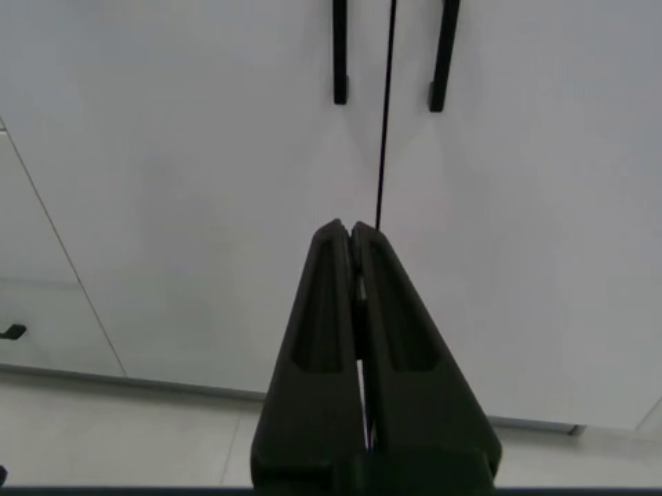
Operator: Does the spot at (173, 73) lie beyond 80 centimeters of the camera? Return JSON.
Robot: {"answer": false}
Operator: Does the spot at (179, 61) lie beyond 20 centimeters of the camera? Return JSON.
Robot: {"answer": true}
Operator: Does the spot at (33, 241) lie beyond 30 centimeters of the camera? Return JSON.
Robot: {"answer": true}
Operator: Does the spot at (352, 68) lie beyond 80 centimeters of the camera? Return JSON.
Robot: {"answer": false}
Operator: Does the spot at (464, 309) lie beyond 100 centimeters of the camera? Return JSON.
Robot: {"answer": false}
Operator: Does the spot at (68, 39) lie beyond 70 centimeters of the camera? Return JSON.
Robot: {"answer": false}
